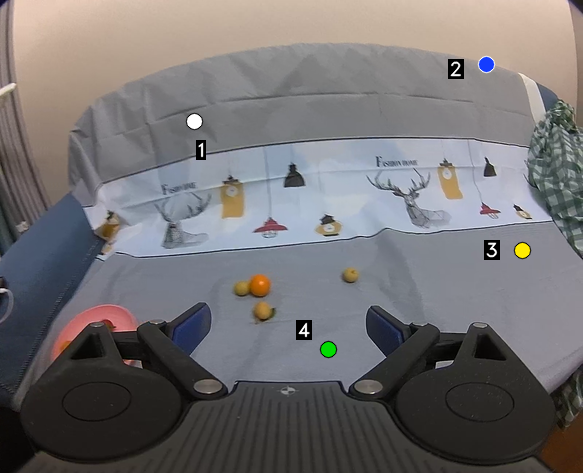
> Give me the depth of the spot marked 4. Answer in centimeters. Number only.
36
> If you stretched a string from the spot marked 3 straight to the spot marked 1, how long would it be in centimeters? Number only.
86
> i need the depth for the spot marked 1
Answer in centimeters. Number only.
60
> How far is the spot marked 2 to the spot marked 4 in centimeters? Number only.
103
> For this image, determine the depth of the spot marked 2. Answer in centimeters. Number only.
60
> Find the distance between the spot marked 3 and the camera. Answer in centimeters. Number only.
46
